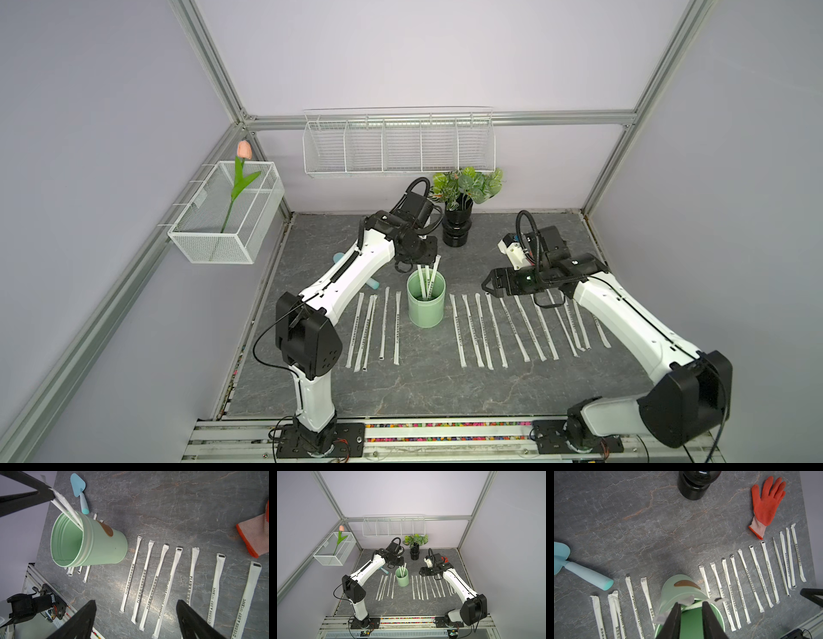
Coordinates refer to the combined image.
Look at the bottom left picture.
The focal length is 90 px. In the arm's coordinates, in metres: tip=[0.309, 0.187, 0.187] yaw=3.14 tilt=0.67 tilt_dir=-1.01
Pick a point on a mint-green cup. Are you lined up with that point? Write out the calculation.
Mint-green cup: at (98, 546)
Where the gripper would land if it went straight down: (160, 579)
Error right in the picture ≈ -0.107 m
Error up in the picture ≈ 0.071 m
Picture right, in the arm's axes = (cos(yaw), sin(yaw)) = (cos(3.14), sin(3.14)) = (-1.000, 0.002)
Picture up, in the arm's axes = (-sin(yaw), cos(yaw)) = (-0.002, -1.000)
Move = error right × picture right + error up × picture up = -0.107 × (-1.000, 0.002) + 0.071 × (-0.002, -1.000) = (0.107, -0.071) m
Goal = tip + move = (0.309, 0.187) + (0.107, -0.071) = (0.416, 0.116) m
Length of the move = √(0.107² + (-0.071)²) = 0.128 m
Lined up (within 0.02 m)? 0.128 ≥ 0.02, so no
